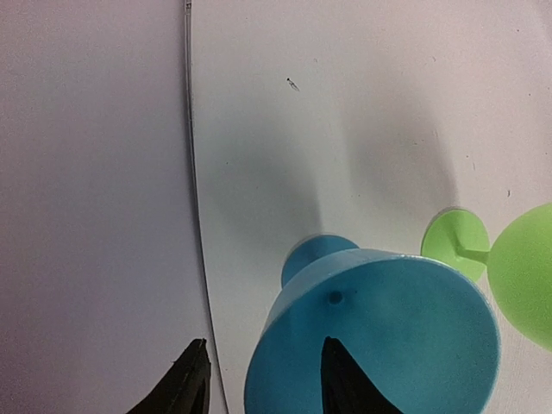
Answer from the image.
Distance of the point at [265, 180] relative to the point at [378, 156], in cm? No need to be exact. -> 10 cm
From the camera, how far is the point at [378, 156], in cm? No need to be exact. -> 23 cm
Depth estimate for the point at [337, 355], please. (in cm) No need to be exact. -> 8 cm
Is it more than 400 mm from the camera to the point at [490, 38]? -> No
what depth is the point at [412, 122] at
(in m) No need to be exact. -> 0.23 m
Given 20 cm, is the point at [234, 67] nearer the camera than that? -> No
